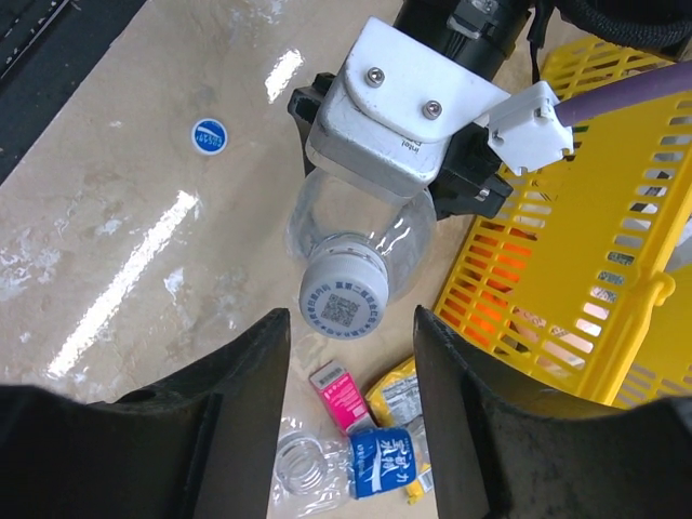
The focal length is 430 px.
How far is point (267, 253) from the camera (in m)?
0.41
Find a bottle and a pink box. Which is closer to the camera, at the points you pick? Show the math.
Bottle: at (361, 243), depth ≈ 16.0 cm
Pink box: at (332, 383), depth ≈ 45.4 cm
Depths: 16.0 < 45.4
Closer: bottle
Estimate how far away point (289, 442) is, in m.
0.48
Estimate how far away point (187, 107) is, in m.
0.35
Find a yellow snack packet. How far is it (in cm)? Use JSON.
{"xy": [393, 399], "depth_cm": 51.0}
